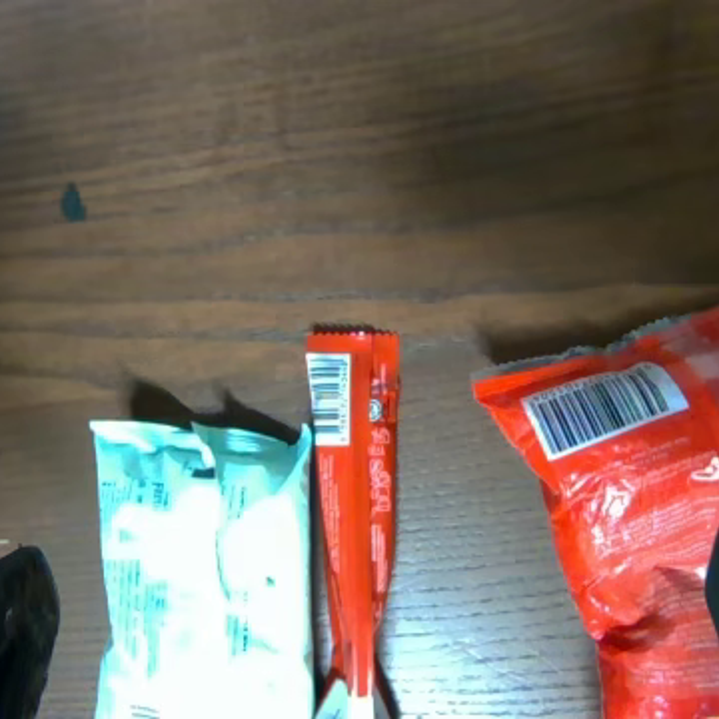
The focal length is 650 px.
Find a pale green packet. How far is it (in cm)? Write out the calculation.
Location: (200, 486)
Edge pixels: (104, 570), (307, 569)
Apparent span = sqrt((307 - 104)^2 + (570 - 569)^2) = 203 px
Actual span: about 7.0 cm
Depth = focal length * actual span / apparent span = 650 * 7.0 / 203 = 22.4 cm
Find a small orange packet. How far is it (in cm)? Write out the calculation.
Location: (352, 356)
Edge pixels: (322, 524), (394, 524)
Apparent span = 394 - 322 = 72 px
Actual span: about 2.5 cm
Depth = focal length * actual span / apparent span = 650 * 2.5 / 72 = 22.6 cm
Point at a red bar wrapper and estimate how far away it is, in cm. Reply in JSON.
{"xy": [672, 428], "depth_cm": 18.9}
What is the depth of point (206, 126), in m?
0.250
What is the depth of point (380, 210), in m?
0.239
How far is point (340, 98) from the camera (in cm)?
24.3
